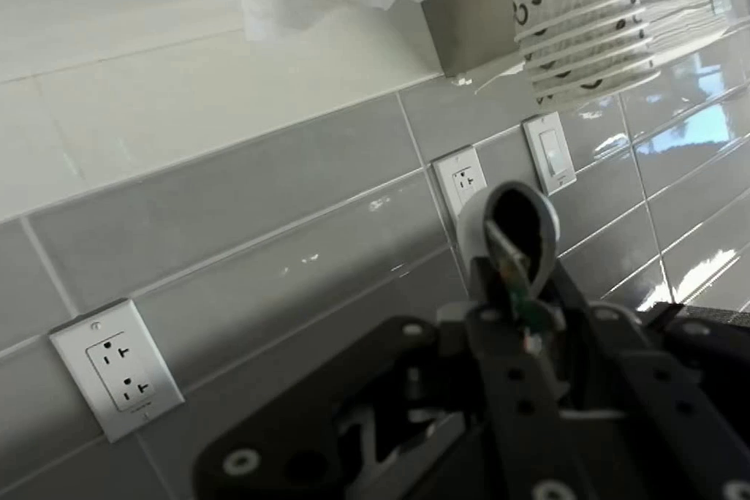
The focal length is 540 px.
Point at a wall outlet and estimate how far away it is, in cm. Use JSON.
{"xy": [103, 343], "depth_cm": 48.6}
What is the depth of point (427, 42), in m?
0.662
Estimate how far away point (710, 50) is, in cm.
98.4
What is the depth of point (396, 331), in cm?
11.7
